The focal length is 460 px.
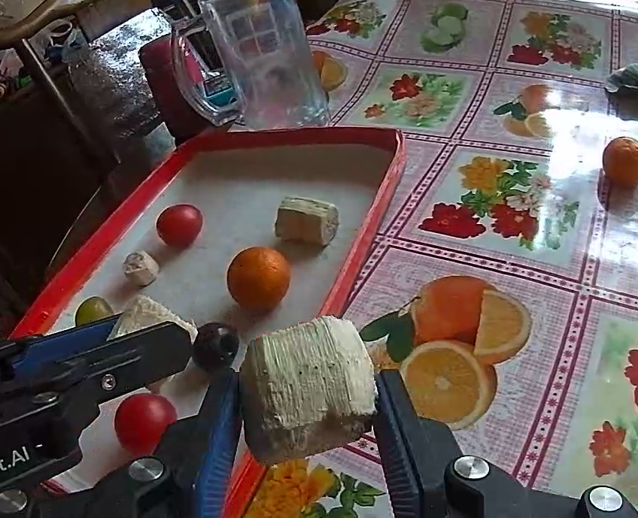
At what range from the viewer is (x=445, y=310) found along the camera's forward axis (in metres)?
0.233

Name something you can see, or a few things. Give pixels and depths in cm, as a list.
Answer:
- held chunks (308,392): 10.1 cm

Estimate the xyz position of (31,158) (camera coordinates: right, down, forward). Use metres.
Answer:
(-0.759, -0.269, 1.034)

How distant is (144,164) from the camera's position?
55.5 centimetres

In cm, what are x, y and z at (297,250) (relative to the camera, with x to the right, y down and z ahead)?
(-1.4, -0.5, 29.3)

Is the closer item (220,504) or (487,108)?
(220,504)

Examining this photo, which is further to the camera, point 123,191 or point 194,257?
point 123,191

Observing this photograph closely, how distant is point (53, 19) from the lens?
2.029 ft

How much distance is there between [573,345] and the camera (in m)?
0.196

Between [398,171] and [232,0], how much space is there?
19.3 centimetres

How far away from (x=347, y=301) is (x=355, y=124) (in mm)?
214

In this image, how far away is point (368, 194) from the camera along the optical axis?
316 millimetres

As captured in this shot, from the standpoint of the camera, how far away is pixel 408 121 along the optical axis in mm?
386

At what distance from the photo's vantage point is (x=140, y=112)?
75.1 cm

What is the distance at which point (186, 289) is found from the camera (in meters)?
0.293

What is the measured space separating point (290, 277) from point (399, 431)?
0.622 feet

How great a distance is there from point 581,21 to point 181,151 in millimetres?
430

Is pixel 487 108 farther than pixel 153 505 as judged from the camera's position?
Yes
